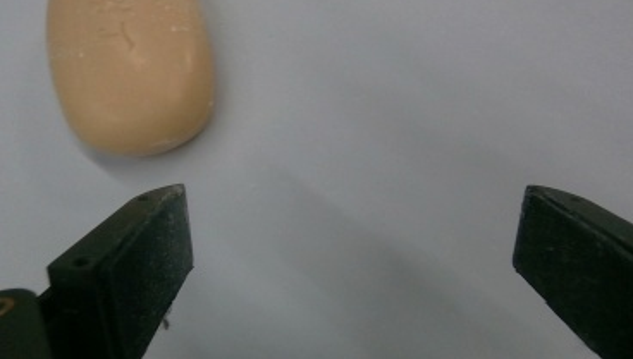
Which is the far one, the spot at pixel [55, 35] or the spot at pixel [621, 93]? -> the spot at pixel [621, 93]
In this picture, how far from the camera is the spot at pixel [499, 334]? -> ~131 mm
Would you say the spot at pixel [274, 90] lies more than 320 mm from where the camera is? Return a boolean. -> false
